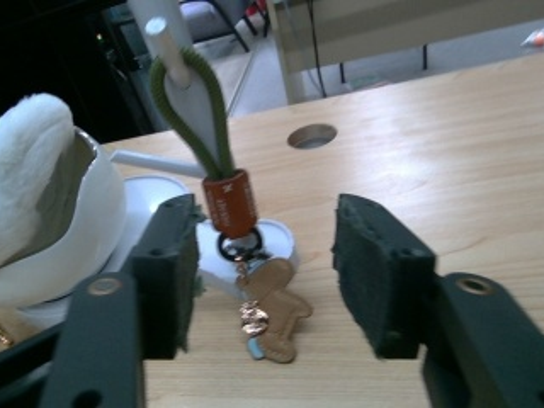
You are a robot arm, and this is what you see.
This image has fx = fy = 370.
Measured in 3D, the distance from pixel x=366, y=72 to pixel x=201, y=31 is 67 in.
From where the picture was taken, pixel x=201, y=31 is about 123 in away.
Between pixel x=65, y=126 and pixel x=366, y=72, the one more in the foreground is pixel x=65, y=126.
Between pixel x=126, y=170 and pixel x=215, y=322, the one more in the foreground is pixel x=215, y=322.
Measured point to point, pixel x=72, y=184 and pixel x=215, y=322 are 5 in apart.
Pixel x=72, y=184 sits 8 in from the camera.
Seen from the camera, pixel x=33, y=80 lies at a depth of 48 in.
